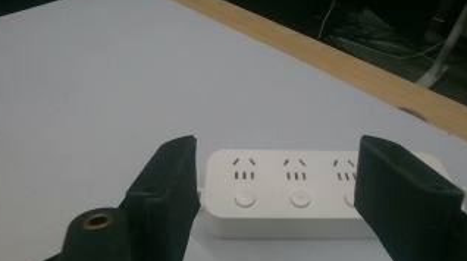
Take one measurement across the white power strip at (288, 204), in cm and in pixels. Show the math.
Real span ≈ 7.1 cm
Opposite edges: (288, 151), (288, 238)
Apparent span = 238 - 151 = 87 px
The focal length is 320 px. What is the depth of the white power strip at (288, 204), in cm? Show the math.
Distance = focal length · real span / apparent span = 320 · 7.1 / 87 = 26.1 cm
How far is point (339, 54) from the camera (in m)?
0.47
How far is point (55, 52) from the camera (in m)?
0.42
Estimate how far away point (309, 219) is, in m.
0.23
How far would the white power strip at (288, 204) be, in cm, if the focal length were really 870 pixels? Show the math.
Distance = focal length · real span / apparent span = 870 · 7.1 / 87 = 71.0 cm
